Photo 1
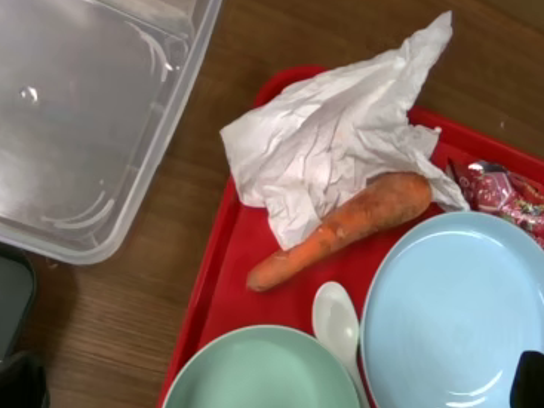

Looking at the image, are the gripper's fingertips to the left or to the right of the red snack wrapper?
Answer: left
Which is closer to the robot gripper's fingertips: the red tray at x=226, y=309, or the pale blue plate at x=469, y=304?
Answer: the red tray
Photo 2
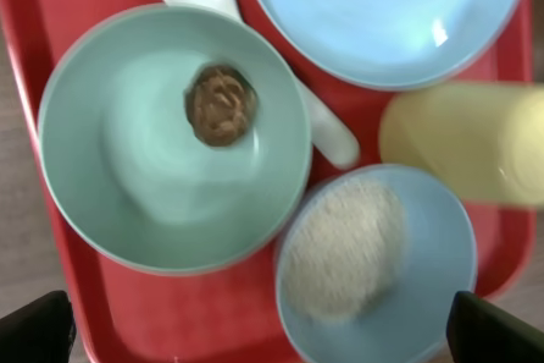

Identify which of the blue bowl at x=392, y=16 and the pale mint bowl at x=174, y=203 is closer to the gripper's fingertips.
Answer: the pale mint bowl
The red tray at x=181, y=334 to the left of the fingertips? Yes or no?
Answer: yes
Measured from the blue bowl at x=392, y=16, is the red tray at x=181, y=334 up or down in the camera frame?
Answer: down
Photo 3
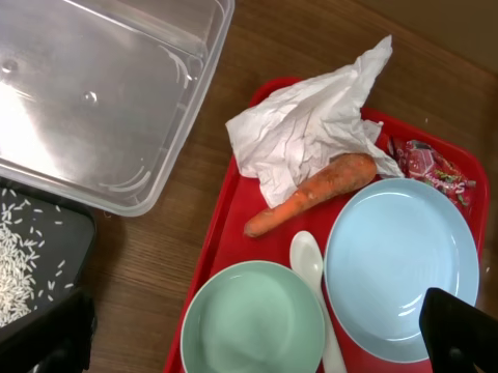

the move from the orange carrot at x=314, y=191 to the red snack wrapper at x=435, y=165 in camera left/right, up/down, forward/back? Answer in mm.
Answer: right by 149 millimeters / up by 29 millimeters / forward by 66 millimeters
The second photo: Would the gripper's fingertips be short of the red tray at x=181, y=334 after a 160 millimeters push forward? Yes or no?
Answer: no
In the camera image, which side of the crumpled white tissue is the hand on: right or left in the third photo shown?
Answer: left
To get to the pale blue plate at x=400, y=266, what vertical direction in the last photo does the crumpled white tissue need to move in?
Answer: down
